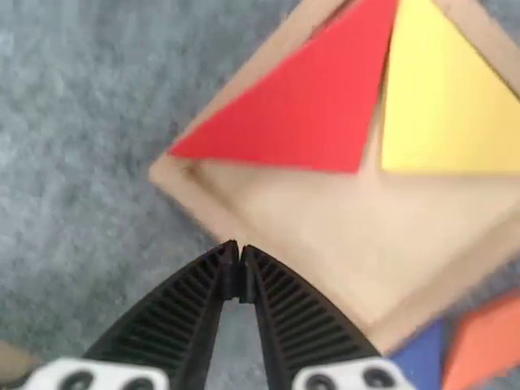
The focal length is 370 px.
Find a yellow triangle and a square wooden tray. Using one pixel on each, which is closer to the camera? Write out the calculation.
Yellow triangle: at (447, 106), depth ~ 12.7 cm
Square wooden tray: at (276, 236), depth ~ 14.9 cm
Comparison: 12.7 < 14.9
Closer: yellow triangle
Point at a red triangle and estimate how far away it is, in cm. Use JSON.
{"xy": [301, 114], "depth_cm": 12.9}
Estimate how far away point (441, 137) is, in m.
0.129
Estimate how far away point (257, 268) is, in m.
0.112
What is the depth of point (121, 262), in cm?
15.6
